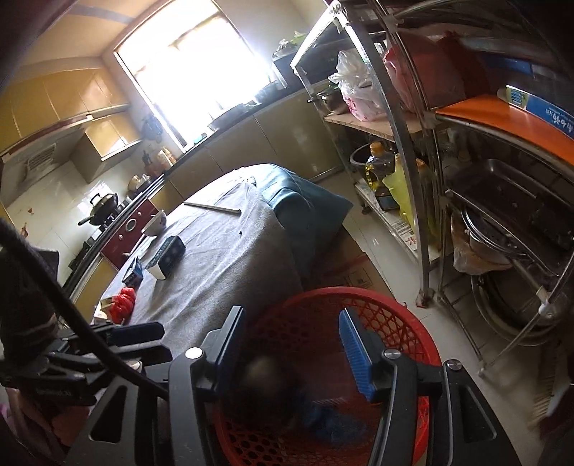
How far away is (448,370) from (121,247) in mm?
1311

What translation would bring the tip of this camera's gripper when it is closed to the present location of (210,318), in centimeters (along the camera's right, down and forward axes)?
(-9.1, 3.7, 9.8)

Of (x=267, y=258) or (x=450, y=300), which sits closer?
(x=267, y=258)

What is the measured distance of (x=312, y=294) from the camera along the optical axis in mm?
258

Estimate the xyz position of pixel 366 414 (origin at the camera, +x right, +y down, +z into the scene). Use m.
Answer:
(0.093, 0.199, 0.205)

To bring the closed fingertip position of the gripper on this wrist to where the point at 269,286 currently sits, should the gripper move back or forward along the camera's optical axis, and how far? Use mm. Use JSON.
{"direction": "forward", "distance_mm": 131}

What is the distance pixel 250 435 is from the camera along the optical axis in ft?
0.62

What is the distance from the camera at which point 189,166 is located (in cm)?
152.2

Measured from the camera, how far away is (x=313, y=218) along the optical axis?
36.2 centimetres

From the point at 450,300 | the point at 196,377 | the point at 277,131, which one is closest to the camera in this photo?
the point at 196,377

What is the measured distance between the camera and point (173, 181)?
1.57 meters

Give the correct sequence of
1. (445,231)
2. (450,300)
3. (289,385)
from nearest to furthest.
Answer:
(289,385) → (445,231) → (450,300)

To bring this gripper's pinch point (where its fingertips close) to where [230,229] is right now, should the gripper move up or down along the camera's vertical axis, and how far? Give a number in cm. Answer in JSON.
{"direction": "up", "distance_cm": 7.7}

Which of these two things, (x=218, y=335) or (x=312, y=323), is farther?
(x=312, y=323)

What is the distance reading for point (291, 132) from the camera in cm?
141.5

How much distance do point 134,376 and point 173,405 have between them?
19 millimetres

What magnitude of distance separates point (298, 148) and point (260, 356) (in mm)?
1538

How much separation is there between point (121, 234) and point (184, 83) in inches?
66.79

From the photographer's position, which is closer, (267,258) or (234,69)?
(267,258)

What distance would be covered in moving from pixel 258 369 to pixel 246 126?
1586 mm

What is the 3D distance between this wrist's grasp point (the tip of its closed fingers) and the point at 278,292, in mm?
142

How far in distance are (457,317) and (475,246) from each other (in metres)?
0.29

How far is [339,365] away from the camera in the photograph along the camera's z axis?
0.852 ft

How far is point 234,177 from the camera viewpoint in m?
0.65

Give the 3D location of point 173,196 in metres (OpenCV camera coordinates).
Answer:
(-0.939, -0.453, 1.557)

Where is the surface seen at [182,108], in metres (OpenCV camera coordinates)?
(-1.109, -1.474, 1.696)

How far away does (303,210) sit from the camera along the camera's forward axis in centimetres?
34.7
